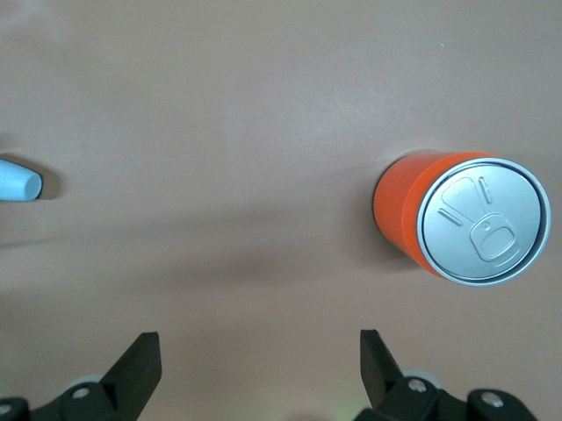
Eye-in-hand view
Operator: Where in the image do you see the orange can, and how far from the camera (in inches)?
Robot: 461,219, 17 in
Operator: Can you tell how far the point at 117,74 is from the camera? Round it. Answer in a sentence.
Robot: The camera's distance to the point at 117,74 comes out to 24 in.
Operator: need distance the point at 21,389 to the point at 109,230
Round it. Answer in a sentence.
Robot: The point at 109,230 lies at a distance from the point at 21,389 of about 16 in.
